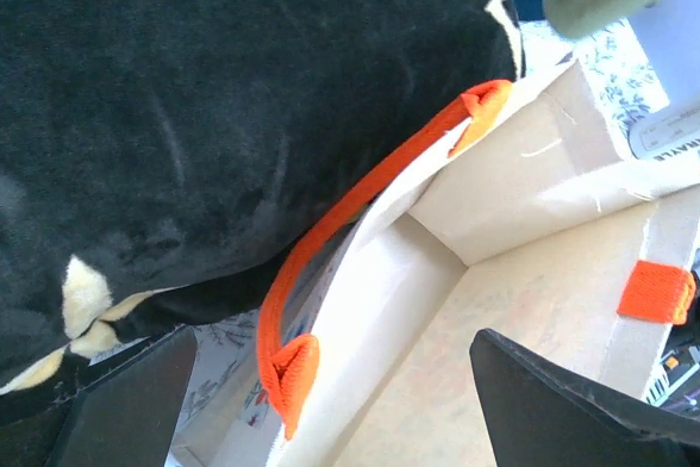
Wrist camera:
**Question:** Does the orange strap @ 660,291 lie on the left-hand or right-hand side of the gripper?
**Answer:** right

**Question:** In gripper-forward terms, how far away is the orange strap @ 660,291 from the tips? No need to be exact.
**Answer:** 0.09 metres

